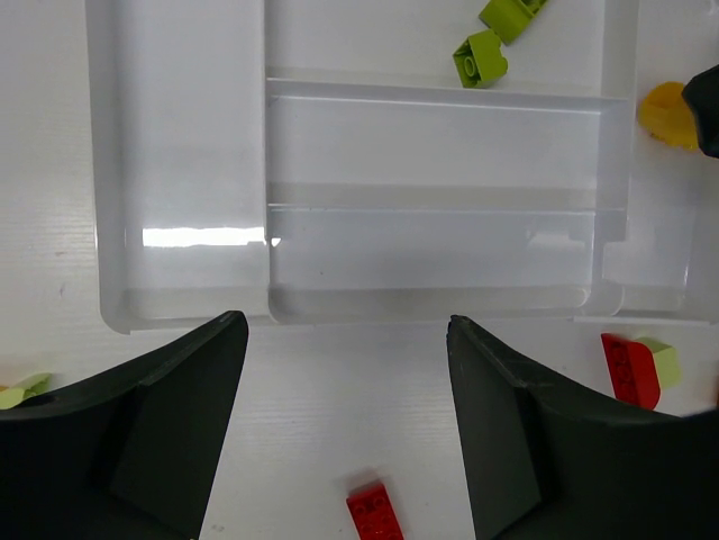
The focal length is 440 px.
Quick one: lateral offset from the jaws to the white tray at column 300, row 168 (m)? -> 0.038 metres left.
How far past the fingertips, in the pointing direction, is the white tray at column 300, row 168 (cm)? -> Approx. 17.9 centimetres.
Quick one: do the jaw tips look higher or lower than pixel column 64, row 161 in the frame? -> The jaw tips are lower in the frame.
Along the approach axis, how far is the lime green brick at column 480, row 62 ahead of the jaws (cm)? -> It's 22.1 centimetres.
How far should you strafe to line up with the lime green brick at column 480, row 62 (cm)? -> My estimate is 8.7 centimetres right.
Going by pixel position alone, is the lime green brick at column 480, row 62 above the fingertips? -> Yes.
